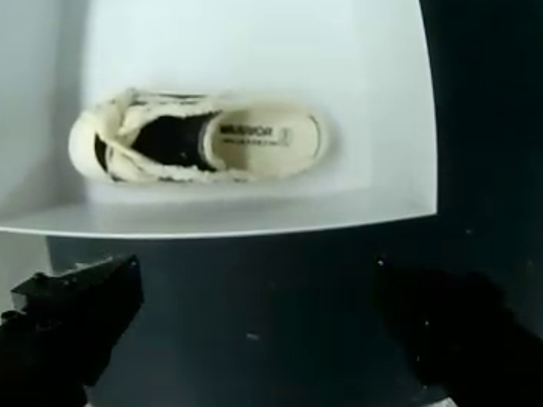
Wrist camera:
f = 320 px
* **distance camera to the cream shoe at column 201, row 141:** 25cm
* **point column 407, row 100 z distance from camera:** 24cm
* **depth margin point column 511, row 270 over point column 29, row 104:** 13cm
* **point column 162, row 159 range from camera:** 27cm
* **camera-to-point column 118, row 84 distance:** 31cm
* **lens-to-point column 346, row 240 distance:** 36cm
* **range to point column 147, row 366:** 38cm
